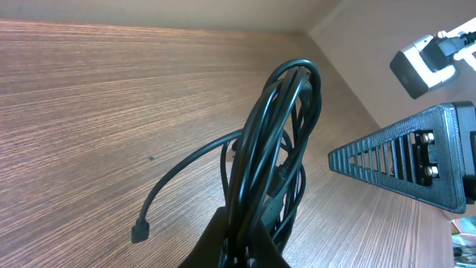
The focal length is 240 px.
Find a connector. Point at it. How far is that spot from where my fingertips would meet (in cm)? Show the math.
Where the fingertips would meet: at (235, 220), depth ≈ 9.5 cm
Connector: at (139, 234), depth ≈ 22.7 cm
Forward = object depth - fingertip depth = 22.7 - 9.5 = 13.2 cm
Right of the fingertips ≈ -9.3 cm
Down from the fingertips ≈ 6.0 cm
Distance = √(forward² + right² + down²) = √(13.2² + (-9.3)² + 6.0²) = 17.2 cm
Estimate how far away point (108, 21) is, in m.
0.351
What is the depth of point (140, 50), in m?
0.353
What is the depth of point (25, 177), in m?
0.204
